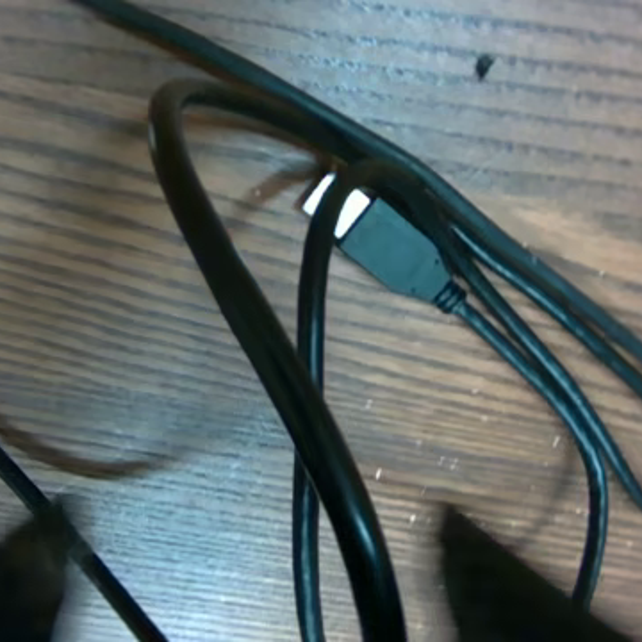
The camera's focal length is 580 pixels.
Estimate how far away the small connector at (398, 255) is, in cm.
14.0
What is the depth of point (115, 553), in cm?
16.9
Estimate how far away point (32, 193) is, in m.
0.14
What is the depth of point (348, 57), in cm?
13.5
